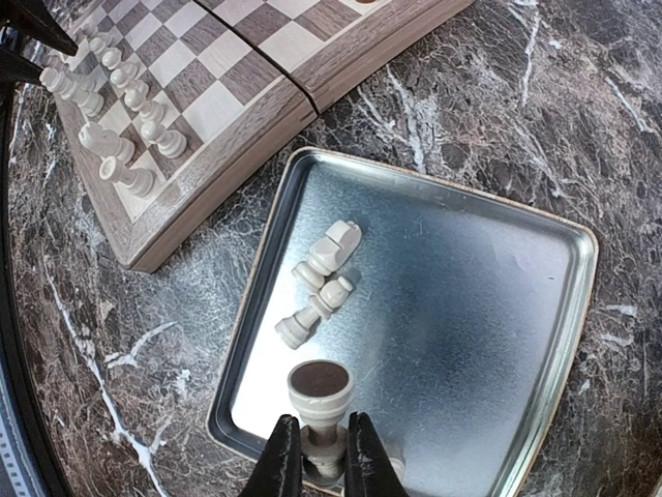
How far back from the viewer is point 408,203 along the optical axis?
17.8 centimetres

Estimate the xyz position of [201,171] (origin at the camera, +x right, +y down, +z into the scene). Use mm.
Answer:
(-65, -42, 180)

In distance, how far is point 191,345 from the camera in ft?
0.64

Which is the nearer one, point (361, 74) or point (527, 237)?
point (527, 237)

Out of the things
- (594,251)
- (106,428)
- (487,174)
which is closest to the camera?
(594,251)

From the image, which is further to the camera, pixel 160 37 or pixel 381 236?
pixel 160 37

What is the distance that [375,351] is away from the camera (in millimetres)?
172

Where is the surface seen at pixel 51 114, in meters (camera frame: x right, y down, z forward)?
(-0.273, -0.136, 0.268)

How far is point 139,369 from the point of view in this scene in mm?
201

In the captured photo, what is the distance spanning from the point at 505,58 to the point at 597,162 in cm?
8.4

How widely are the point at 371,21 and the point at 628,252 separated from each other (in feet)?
0.64

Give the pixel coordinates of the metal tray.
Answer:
(497, 311)

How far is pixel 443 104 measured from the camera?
0.598 feet

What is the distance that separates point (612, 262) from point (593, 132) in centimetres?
7.7

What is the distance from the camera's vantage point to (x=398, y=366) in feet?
0.55

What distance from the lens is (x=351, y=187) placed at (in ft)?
0.61

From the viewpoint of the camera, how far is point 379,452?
2.75 inches

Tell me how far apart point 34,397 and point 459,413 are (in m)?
0.33
